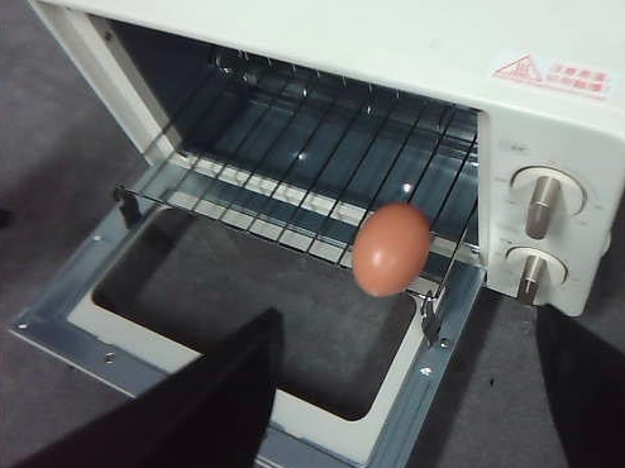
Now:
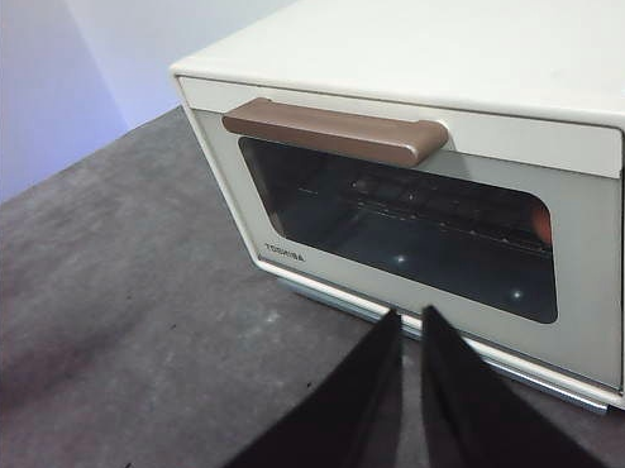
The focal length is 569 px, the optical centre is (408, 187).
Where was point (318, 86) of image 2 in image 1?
[201, 36]
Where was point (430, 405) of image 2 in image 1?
on the gripper
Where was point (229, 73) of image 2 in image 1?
[99, 9]
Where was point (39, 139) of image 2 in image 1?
out of view
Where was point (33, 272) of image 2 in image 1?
out of view
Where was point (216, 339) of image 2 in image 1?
[129, 242]
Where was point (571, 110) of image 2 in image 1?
[443, 91]
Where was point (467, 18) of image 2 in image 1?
out of view
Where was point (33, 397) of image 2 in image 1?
out of view
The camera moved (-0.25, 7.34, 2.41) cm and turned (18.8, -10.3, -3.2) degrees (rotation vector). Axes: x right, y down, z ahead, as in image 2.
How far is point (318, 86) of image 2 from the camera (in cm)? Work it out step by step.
Match in image 1: (201, 36)
Lens distortion: small
Corrected for the turn = (201, 36) rotated by (-18.8, 10.3, 3.2) degrees = (319, 221)
Parallax in y = 221 - 86 = 135 px
Pixels from centre = 221 - 187 = 34 px
Depth = (focal length * move down - pixels from centre * move ahead) / parallax = (569 * 7.34 - 34 * 2.41) / 135 = (4176.46 - 81.94) / 135 = 4094.52 / 135 = 30.3 cm
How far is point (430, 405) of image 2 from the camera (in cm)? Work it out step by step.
Match in image 1: it moves with the camera, so can't triangulate
Estimated depth: about 10.4 cm
